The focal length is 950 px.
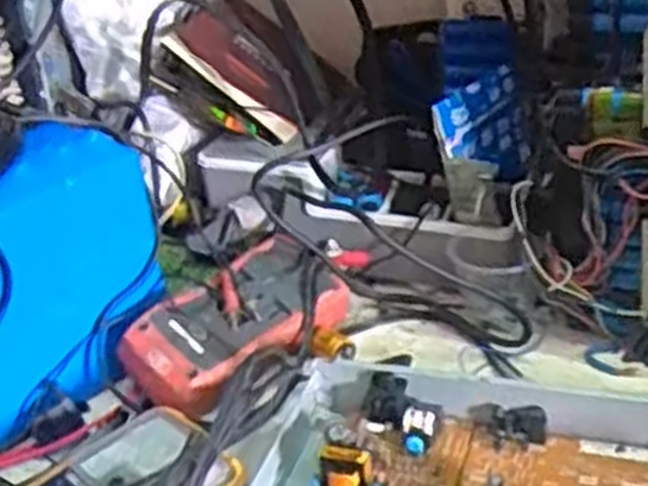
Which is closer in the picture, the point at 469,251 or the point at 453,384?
the point at 453,384

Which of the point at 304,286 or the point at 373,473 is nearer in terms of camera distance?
the point at 373,473

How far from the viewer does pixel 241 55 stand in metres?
0.83

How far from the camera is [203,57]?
81.4 cm

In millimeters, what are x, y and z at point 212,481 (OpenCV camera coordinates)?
(-62, 131, 540)

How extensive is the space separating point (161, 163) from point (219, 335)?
7.89 inches

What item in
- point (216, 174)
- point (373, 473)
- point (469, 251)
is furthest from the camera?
point (216, 174)

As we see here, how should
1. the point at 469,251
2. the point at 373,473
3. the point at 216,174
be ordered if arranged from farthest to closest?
the point at 216,174 → the point at 469,251 → the point at 373,473

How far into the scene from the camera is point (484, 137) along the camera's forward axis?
696 mm

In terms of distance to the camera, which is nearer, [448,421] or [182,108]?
[448,421]

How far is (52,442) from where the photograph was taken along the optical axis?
0.64m

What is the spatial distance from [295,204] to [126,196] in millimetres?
152

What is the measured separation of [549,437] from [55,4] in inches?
21.38

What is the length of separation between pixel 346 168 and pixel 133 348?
0.789ft

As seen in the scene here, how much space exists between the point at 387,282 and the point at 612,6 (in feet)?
0.94

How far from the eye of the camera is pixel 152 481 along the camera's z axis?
524 mm

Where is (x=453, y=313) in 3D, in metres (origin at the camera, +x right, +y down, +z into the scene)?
(0.097, 0.052, 0.728)

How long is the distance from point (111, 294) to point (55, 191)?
0.299 feet

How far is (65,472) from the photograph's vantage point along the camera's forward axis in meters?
0.56

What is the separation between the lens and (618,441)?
0.57 m

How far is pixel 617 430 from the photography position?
573 mm

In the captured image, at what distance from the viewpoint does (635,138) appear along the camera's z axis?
1.936 ft

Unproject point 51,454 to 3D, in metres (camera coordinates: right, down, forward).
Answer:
(-0.178, 0.137, 0.631)
